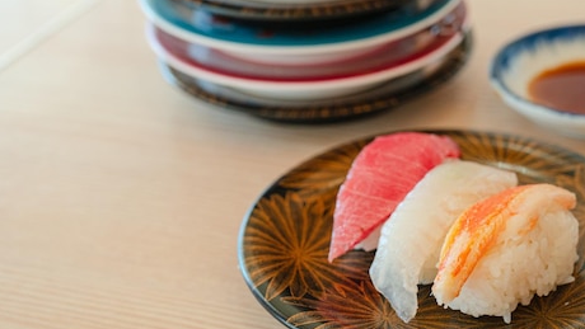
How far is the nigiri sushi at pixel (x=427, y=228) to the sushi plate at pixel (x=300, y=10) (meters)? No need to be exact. Best guess: 0.13 meters.
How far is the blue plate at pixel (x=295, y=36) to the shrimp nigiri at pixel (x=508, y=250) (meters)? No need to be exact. Best guess: 0.16 meters.
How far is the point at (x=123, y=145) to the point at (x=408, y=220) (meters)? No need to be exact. Best guess: 0.17 meters.
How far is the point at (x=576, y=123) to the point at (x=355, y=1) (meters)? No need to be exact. Best guess: 0.11 meters.
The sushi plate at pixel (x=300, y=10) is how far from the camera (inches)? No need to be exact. The camera is 24 inches from the sushi plate at pixel (x=300, y=10).
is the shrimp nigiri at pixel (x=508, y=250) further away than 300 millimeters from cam Yes
